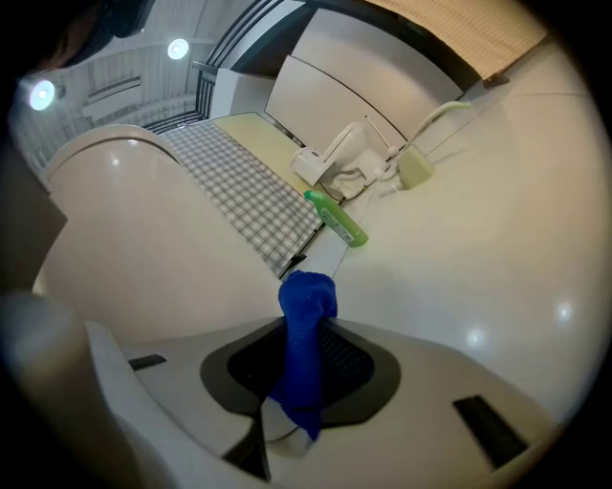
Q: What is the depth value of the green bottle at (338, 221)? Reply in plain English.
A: I'd say 40.0 cm.
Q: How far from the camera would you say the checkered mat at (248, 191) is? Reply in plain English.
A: It's roughly 101.1 cm from the lens.
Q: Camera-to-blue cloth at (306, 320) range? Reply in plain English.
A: About 9.5 cm.
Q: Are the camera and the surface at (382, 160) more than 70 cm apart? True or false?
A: true
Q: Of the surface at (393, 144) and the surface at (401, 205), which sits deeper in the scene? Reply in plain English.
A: The surface at (393, 144) is the farther one.
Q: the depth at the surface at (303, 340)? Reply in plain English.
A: The surface at (303, 340) sits about 8.9 cm away.
